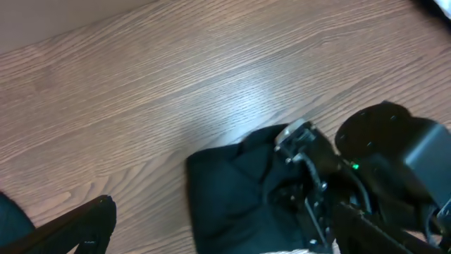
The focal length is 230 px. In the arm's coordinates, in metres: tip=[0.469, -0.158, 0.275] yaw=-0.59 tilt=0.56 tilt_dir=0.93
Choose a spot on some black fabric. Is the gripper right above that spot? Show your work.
Black fabric: pixel (242, 225)
Spot straight below the gripper: (220, 166)
Offset right in the image ≈ 0.037 m
Offset up in the image ≈ -0.092 m
Image right, in the arm's axes = (cos(yaw), sin(yaw)) = (cos(-0.59), sin(-0.59)) = (0.831, -0.556)
Image up, in the arm's axes = (-sin(yaw), cos(yaw)) = (0.556, 0.831)
Move = offset right * image right + offset up * image up = 0.037 * (0.831, -0.556) + (-0.092) * (0.556, 0.831) = (-0.020, -0.097) m
Goal = tip + move = (0.469, -0.158) + (-0.020, -0.097) = (0.449, -0.255) m
Distance to move = sqrt((-0.020)^2 + (-0.097)^2) = 0.099 m
Lined up (within 0.02 m)? 0.099 >= 0.02, so no
